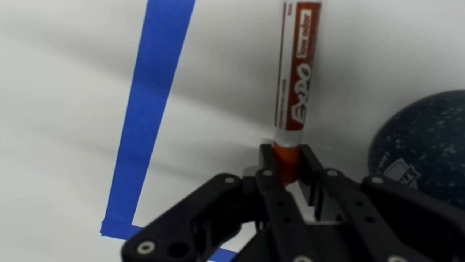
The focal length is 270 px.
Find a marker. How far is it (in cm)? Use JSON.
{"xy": [300, 12], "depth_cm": 12.6}
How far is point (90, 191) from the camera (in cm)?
21.8
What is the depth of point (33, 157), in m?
0.200
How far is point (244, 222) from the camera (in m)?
0.125
